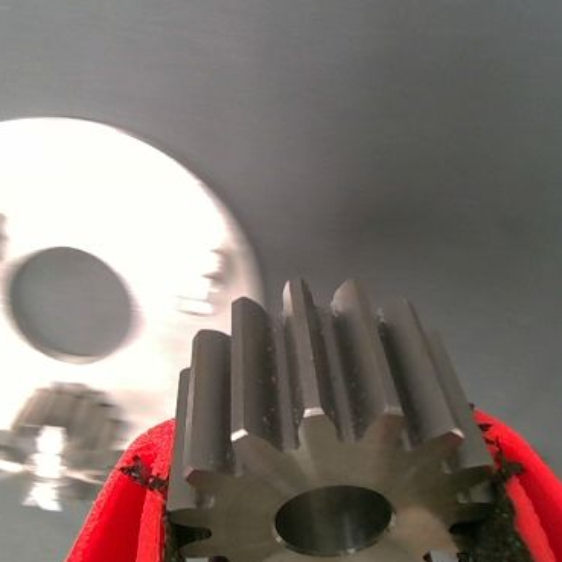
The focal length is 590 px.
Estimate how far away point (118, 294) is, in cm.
21.5
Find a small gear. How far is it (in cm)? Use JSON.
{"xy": [331, 456], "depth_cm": 7.0}
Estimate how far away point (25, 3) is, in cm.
17.3
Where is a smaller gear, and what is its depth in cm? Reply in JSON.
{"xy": [57, 443], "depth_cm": 20.5}
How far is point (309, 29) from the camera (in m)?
0.177
